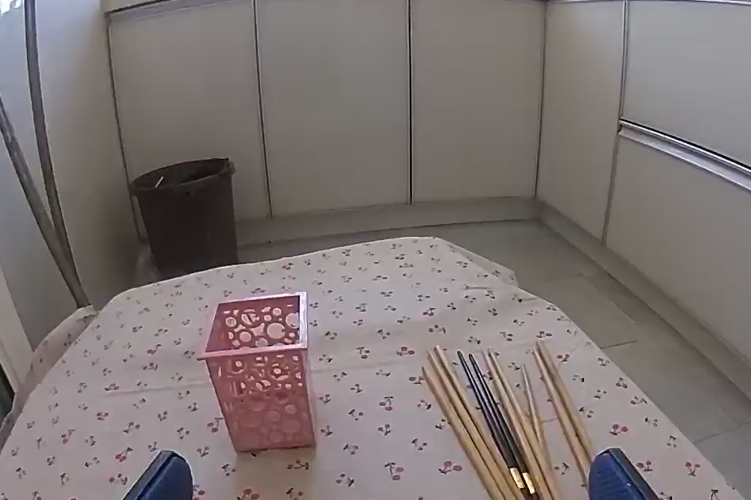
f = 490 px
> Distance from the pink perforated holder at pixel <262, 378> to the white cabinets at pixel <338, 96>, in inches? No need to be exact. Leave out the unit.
43
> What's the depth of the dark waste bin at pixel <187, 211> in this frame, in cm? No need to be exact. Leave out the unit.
100
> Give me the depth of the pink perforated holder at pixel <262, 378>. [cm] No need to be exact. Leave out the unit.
33
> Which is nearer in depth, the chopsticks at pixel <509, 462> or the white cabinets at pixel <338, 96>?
chopsticks
